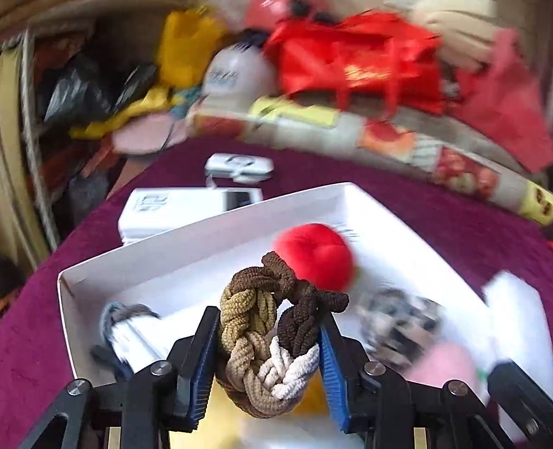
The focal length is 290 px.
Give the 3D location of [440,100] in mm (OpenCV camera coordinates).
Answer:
(396, -307, 567)

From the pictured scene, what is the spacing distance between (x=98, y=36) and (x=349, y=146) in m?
0.94

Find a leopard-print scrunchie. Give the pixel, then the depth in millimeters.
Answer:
(403, 327), 175 millimeters

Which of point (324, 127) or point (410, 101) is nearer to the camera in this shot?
point (324, 127)

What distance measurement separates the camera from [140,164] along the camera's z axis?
0.69 m

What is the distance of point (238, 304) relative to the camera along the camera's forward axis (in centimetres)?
10.0

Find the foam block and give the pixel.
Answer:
[517, 315]

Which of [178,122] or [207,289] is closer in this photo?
[207,289]

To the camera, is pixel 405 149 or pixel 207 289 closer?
pixel 207 289

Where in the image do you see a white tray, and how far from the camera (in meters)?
[85,278], 0.173 meters

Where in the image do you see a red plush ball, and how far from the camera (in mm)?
(315, 255), 208 mm

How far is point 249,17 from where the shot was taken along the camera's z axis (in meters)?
0.62

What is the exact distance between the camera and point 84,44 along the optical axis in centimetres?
64.6

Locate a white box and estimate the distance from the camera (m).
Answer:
(178,213), 0.270 m

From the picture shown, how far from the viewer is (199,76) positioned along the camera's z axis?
69.4cm

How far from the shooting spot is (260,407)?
86mm

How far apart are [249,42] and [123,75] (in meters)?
0.39

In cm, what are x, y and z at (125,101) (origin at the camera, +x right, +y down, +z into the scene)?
(-40.6, -34.7, 65.8)

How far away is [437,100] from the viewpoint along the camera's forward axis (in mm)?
565

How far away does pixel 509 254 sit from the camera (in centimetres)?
37.1

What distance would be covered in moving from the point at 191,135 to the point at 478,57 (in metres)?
0.74

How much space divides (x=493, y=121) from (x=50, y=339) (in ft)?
2.80
